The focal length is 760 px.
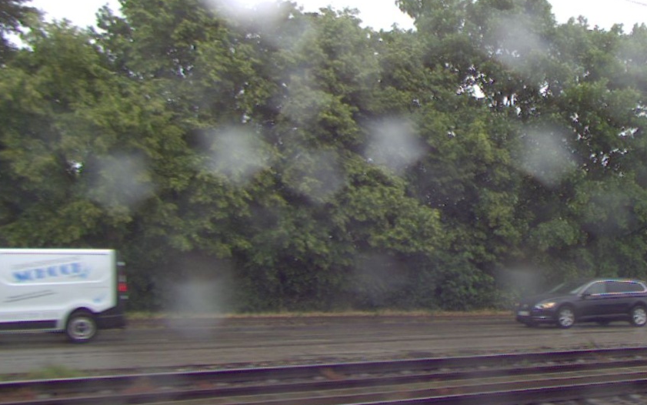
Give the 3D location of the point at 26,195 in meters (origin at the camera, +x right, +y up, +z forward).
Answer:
(-8.46, 0.15, 23.01)

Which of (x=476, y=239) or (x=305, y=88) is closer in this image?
(x=305, y=88)

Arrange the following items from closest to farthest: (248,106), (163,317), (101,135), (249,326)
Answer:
(163,317) < (101,135) < (249,326) < (248,106)

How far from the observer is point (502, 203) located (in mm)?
28057

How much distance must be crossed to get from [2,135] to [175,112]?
522 cm

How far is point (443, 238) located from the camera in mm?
28108

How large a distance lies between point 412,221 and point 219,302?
694 cm

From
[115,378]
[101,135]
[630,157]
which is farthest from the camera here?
[630,157]

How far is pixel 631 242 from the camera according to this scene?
96.8 feet

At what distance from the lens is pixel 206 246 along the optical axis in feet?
82.1

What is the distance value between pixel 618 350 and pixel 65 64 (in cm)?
1878

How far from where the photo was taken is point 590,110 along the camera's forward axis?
29786 mm

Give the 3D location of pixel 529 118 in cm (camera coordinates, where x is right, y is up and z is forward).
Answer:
(850, 333, 3066)

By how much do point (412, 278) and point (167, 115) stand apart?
33.0ft

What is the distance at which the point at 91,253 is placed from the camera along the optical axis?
16.7 m

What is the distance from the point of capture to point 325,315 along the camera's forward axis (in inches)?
873

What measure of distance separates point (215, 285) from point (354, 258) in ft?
15.7

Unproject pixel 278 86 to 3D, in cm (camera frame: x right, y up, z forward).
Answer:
(-151, 386, 2720)

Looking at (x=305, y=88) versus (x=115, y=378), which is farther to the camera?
(x=305, y=88)

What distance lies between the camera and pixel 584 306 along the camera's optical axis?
21286mm

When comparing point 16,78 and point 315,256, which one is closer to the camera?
point 16,78

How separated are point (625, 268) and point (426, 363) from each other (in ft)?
77.0

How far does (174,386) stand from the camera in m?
7.92
